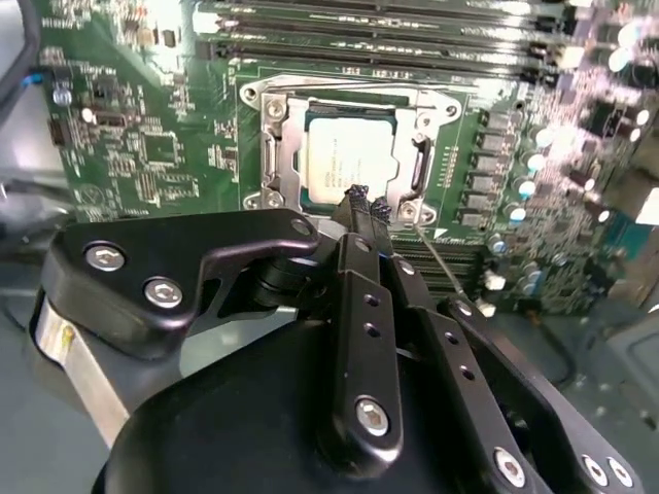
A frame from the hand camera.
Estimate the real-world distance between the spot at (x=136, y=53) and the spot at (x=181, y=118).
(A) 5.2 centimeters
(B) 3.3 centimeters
B
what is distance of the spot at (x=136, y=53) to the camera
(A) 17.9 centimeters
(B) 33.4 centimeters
A
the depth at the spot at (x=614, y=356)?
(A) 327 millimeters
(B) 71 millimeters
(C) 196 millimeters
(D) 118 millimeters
C
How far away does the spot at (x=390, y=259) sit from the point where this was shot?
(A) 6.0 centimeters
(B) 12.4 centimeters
B
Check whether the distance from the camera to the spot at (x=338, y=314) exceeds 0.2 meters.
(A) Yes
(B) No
B
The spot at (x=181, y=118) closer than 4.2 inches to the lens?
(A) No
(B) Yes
A
